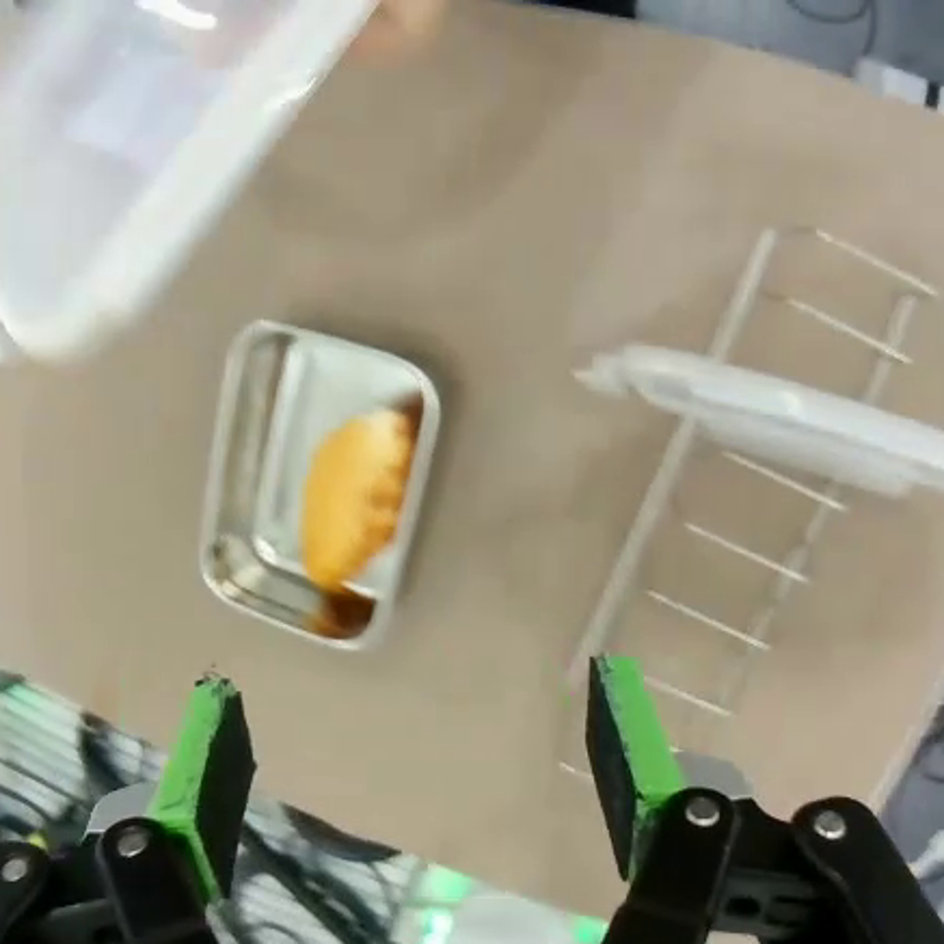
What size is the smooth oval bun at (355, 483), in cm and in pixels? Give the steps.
Actual size ≈ 11.3 cm
Endpoints: (333, 589), (370, 416)
Size in the image = √((370 - 333)² + (589 - 416)²) = 177 px
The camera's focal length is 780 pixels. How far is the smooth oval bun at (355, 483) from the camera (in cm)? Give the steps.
Distance from the camera = focal length · actual size / size in the image = 780 · 11.3 / 177 = 49.8 cm
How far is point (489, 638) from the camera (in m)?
0.494
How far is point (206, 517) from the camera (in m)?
0.511
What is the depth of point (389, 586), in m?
0.483
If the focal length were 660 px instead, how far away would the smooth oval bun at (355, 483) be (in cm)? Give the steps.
Distance from the camera = focal length · actual size / size in the image = 660 · 11.3 / 177 = 42.1 cm
